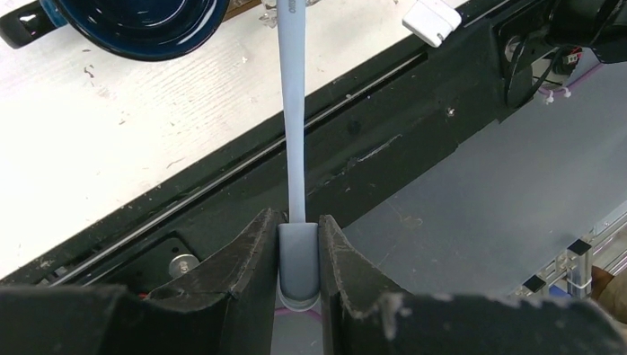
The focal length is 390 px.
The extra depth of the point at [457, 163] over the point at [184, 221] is 13.3 centimetres.
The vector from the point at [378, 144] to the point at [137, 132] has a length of 24.8 centimetres.
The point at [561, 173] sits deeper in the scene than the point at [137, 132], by 30.5 centimetres.
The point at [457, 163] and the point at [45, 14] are 45.9 centimetres apart.
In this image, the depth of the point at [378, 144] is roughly 43.8 centimetres.
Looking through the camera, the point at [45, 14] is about 18.5 centimetres away.
